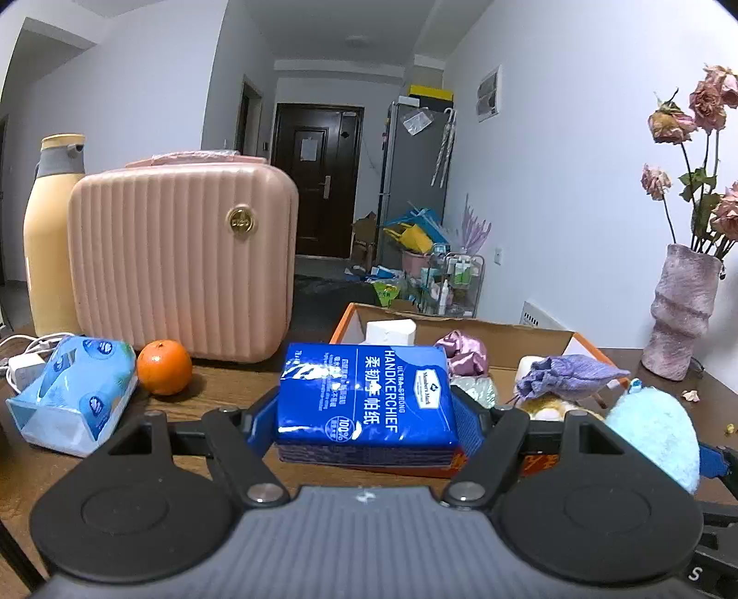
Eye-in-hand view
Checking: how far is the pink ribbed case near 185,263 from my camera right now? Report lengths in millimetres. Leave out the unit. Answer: 332
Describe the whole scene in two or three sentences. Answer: A gripper holds a blue tissue packet in front of an open box of assorted items on a brown table. A ribbed pink case, a cream jug-like bottle, an orange fruit and a light blue pack are on the left, while a vase of dried pink flowers stands on the right. Behind the table are white walls, a dark door and a tall grey fridge-like appliance.
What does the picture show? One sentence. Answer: A black gripper holds a blue packet of handkerchief tissues over a wooden table with various household items on it.
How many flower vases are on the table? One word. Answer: One
